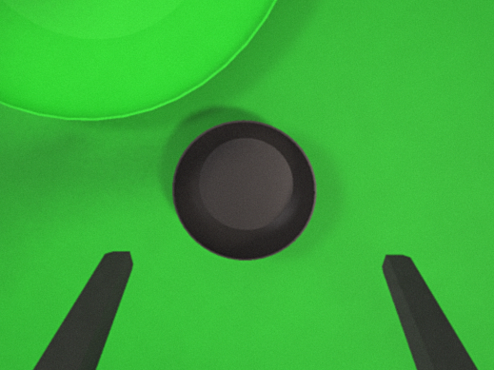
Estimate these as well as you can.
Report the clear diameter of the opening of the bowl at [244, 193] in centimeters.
about 8.1 cm
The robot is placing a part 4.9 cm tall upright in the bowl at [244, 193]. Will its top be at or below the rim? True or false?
false
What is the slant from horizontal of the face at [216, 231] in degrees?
about 51°
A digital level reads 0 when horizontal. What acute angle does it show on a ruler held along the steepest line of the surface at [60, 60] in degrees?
about 21°
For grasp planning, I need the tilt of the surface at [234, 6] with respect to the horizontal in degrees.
about 25°
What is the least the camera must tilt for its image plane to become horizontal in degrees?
about 12°
